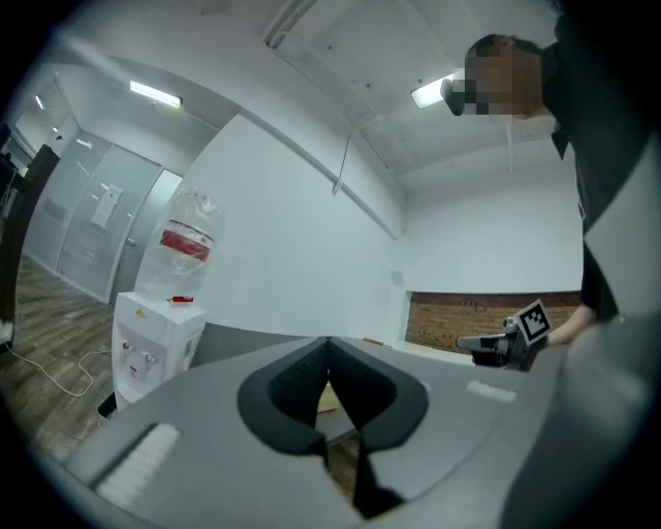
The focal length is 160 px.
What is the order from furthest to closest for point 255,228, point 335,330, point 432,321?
point 432,321, point 335,330, point 255,228

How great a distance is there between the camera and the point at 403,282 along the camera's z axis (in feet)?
5.687

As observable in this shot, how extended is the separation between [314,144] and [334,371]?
144.1 cm

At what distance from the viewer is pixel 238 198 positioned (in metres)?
0.782

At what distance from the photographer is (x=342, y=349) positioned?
3.60 inches

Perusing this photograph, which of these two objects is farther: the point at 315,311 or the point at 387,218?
the point at 387,218

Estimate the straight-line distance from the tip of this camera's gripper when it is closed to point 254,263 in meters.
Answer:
0.842

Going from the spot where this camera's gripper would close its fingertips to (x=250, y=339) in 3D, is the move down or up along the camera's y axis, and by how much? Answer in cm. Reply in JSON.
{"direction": "down", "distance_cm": 31.7}

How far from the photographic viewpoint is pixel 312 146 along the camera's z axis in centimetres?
107.3

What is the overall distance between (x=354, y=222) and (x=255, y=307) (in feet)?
3.530

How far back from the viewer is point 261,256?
868 millimetres

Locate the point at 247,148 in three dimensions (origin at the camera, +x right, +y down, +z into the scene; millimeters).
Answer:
(-506, -733, 797)

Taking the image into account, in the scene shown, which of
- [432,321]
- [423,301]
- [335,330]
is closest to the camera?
[335,330]

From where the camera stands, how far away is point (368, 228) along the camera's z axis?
5.027 feet

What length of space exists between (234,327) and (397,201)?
2206 millimetres

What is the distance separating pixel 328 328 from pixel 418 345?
107.5cm

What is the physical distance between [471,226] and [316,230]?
1712 mm

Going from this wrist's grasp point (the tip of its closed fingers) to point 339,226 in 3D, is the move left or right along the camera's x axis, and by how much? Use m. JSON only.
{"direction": "right", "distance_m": 0.091}

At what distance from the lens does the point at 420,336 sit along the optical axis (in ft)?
5.019

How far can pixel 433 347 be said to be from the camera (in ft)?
4.555

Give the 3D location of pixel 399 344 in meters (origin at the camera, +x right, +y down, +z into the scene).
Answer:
(0.694, 0.783, 1.336)

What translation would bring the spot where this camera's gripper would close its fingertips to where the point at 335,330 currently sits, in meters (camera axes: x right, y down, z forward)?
(0.055, 0.481, 1.088)

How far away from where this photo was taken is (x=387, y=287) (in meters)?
1.729

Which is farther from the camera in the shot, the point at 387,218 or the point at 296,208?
the point at 387,218

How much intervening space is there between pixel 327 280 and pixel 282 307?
396 millimetres

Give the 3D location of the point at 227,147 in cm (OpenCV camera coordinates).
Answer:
(-60.0, -70.4, 72.0)

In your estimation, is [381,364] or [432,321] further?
[432,321]
